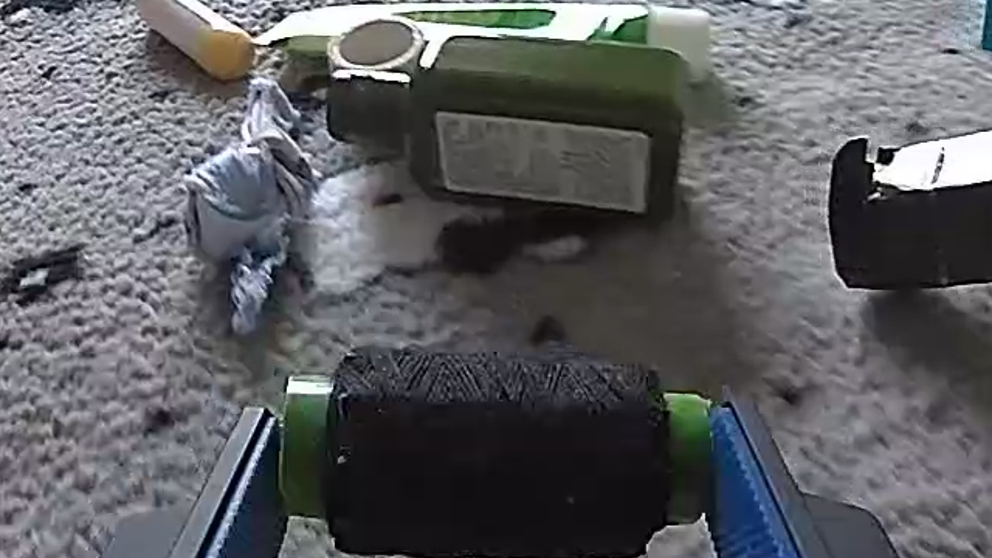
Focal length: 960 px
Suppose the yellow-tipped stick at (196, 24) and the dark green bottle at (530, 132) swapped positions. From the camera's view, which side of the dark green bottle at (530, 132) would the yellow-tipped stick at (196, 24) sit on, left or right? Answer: right
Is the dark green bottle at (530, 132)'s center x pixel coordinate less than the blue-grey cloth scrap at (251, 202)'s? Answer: no
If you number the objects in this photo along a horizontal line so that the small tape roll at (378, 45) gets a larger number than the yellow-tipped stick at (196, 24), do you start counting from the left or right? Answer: left
